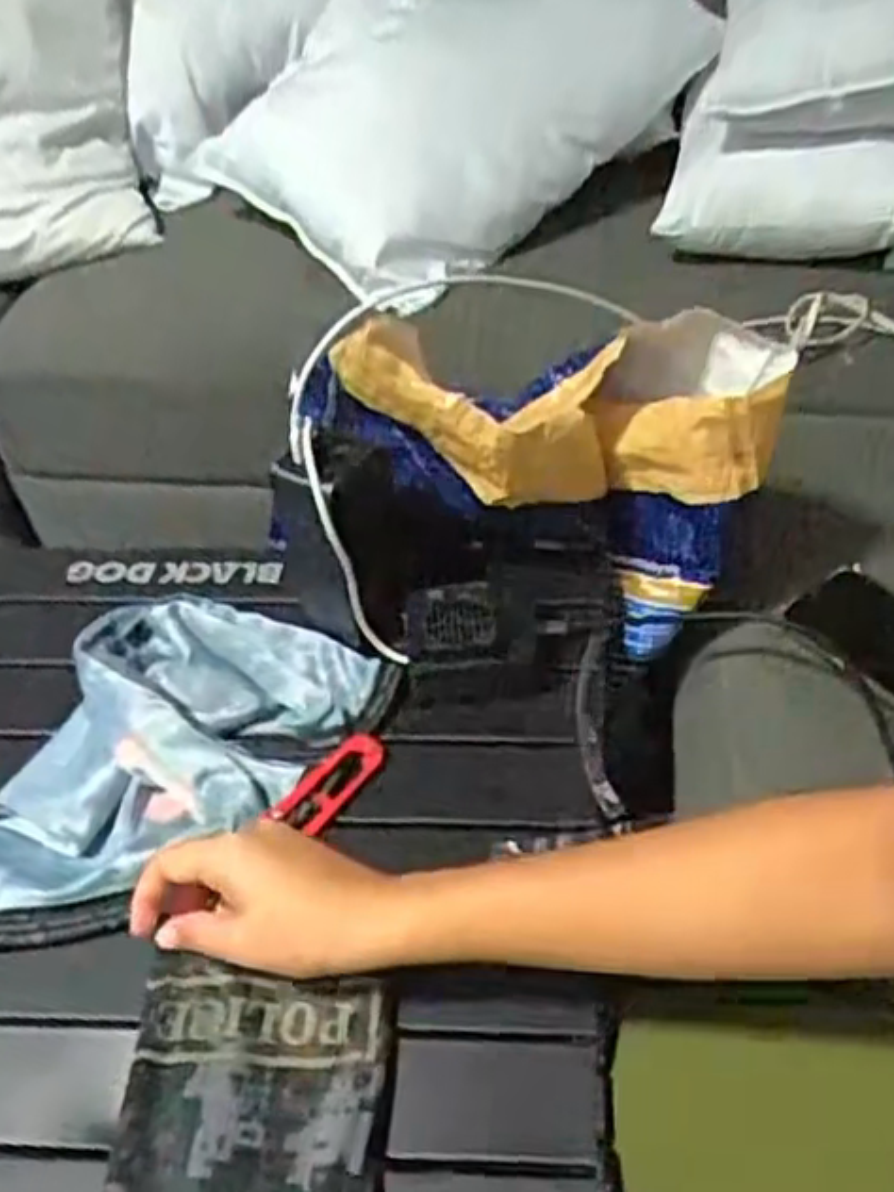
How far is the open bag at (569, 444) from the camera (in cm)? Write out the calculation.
Endpoints: (294, 438), (777, 438)
Real size ≈ 31.3 cm
Size in pixels = 777 − 294 = 483 px
Focal length ≈ 1120 px
Distance = focal length × real size ÷ size in pixels = 1120 × 31.3 ÷ 483 = 72.6 cm
